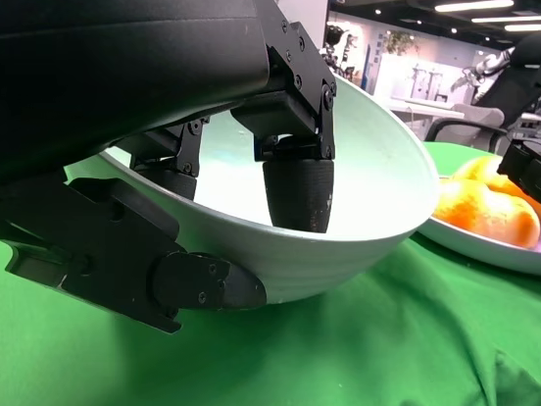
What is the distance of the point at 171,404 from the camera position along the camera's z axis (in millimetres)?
145

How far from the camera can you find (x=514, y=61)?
1883 mm

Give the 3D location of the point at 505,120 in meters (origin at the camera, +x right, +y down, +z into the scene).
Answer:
(1.098, -0.387, 1.761)

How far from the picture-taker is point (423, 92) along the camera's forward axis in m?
5.427

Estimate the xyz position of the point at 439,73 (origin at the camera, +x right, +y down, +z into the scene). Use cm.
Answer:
(234.4, -180.0, 524.5)

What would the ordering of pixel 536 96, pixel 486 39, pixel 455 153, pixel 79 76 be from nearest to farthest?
pixel 79 76
pixel 455 153
pixel 536 96
pixel 486 39

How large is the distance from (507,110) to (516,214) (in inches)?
71.69

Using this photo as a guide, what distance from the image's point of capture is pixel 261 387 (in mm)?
157

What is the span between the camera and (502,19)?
4819mm

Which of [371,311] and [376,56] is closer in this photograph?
[371,311]

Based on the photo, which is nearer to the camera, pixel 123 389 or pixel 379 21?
pixel 123 389

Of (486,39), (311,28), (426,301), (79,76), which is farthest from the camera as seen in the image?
(486,39)

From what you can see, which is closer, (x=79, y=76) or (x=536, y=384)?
(x=79, y=76)

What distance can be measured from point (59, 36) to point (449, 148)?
0.794 meters

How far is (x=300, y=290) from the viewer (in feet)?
0.554

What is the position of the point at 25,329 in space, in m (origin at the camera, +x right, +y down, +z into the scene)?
(-0.109, 0.056, 0.173)

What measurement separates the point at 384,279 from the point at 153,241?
0.181 metres

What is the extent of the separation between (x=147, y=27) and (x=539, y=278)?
31.0cm

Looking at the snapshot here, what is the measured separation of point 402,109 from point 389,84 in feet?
15.329

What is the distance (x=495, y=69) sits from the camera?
198.7cm

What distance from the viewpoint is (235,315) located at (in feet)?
0.652

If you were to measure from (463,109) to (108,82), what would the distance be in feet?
6.753

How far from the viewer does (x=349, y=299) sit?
0.729ft
